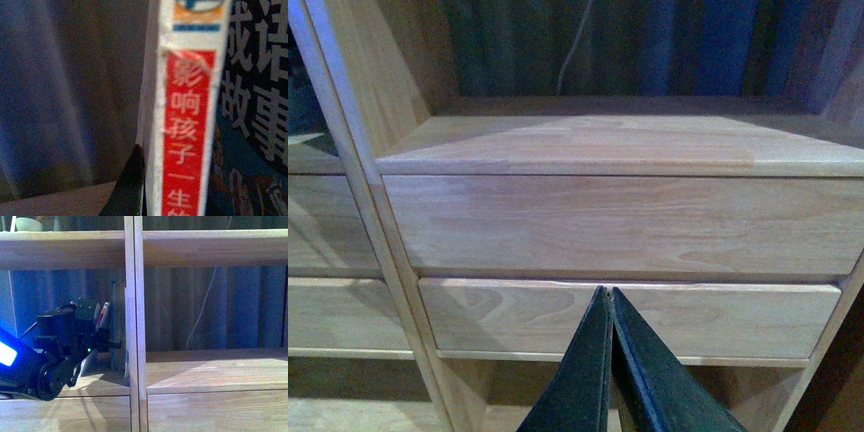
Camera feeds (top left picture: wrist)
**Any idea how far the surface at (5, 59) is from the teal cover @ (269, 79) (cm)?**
35.9 centimeters

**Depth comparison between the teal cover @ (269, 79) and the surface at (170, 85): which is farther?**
the teal cover @ (269, 79)

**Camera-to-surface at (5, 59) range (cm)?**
34.0 centimeters

